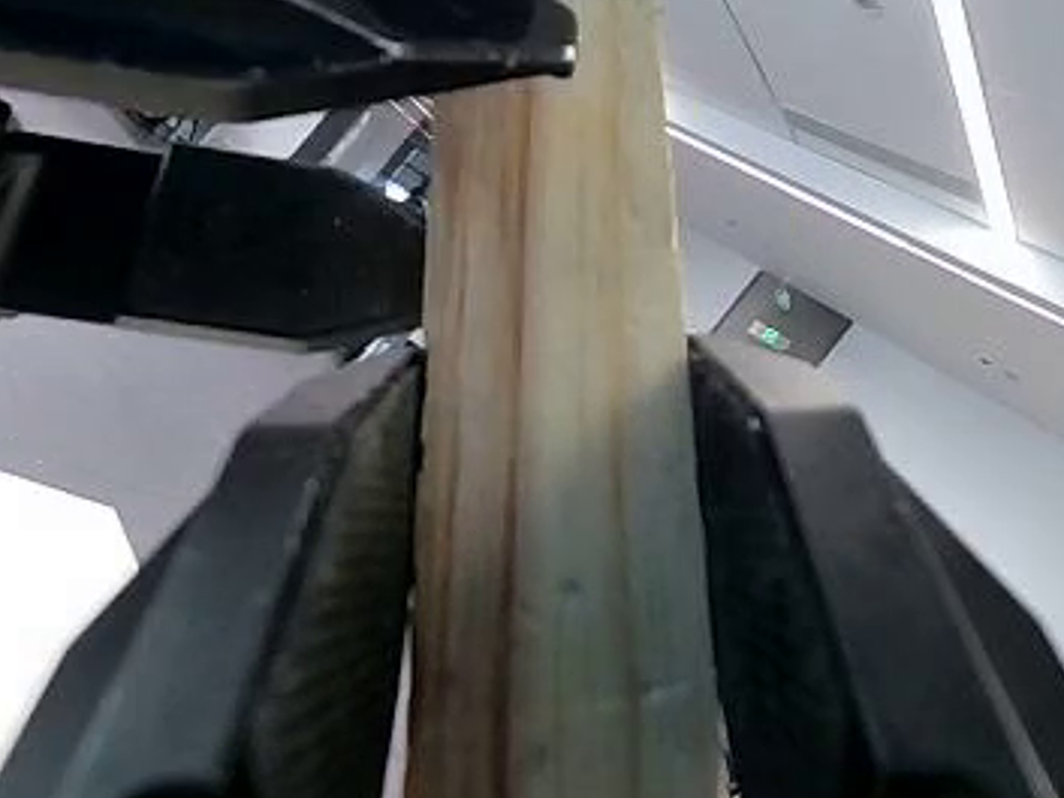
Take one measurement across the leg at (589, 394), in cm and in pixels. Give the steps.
Actual size: about 2.6 cm
Edge pixels: (429, 394), (688, 394)
Apparent size = 688 - 429 = 259 px
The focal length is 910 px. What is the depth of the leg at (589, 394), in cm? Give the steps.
Depth = focal length * actual size / apparent size = 910 * 2.6 / 259 = 9.1 cm
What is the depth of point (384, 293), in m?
0.150
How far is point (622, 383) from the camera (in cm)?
9.2
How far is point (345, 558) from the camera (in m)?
0.072
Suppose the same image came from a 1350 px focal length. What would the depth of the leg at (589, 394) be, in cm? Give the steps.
Depth = focal length * actual size / apparent size = 1350 * 2.6 / 259 = 13.6 cm
